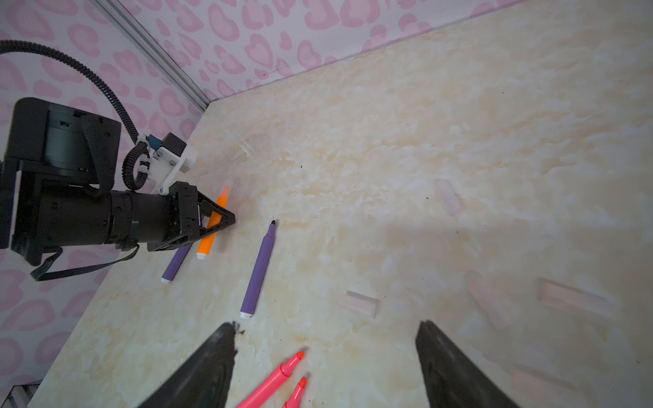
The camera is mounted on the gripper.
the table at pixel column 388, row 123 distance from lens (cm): 33.4
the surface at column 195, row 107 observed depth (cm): 72.9
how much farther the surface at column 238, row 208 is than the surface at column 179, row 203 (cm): 11.8
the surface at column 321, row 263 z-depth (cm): 27.8
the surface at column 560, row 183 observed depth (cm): 20.9
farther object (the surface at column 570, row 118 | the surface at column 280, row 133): surface at column 280, row 133
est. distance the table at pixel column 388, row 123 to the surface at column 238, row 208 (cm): 27.7
